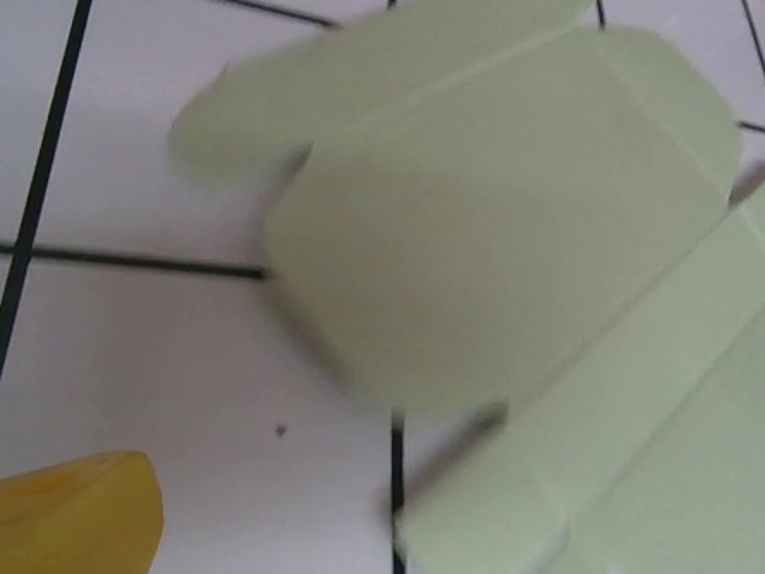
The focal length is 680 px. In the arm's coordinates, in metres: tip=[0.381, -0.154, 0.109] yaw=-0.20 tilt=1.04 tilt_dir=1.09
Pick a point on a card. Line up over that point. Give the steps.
Card: at (506, 220)
Spot straight below the gripper: (323, 547)
Offset right in the picture ≈ 0.051 m
Offset up in the picture ≈ 0.108 m
Picture right, in the arm's axes = (cos(yaw), sin(yaw)) = (cos(-0.20), sin(-0.20)) = (0.980, -0.199)
Picture up, in the arm's axes = (-sin(yaw), cos(yaw)) = (0.199, 0.980)
Move = offset right × picture right + offset up × picture up = 0.051 × (0.980, -0.199) + 0.108 × (0.199, 0.980) = (0.071, 0.096) m
New position = tip + move = (0.381, -0.154) + (0.071, 0.096) = (0.452, -0.058) m
Length of the move = √(0.071² + 0.096²) = 0.119 m
Lined up to begin with (within 0.02 m)? 0.119 ≥ 0.02, so no
